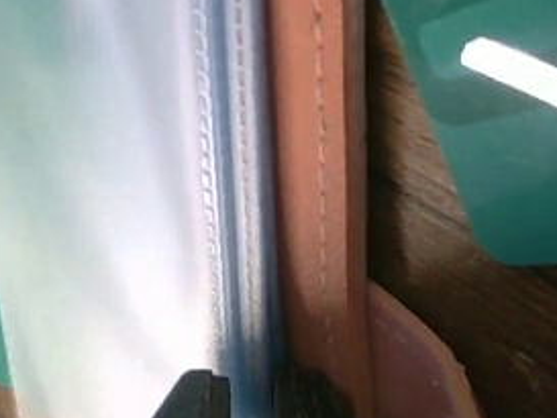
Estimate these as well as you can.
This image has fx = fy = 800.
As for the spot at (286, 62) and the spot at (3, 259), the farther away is the spot at (3, 259).
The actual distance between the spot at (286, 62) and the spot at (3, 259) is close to 7.3 cm.
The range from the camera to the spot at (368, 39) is 7.3 cm.
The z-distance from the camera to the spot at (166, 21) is 7.9 cm.
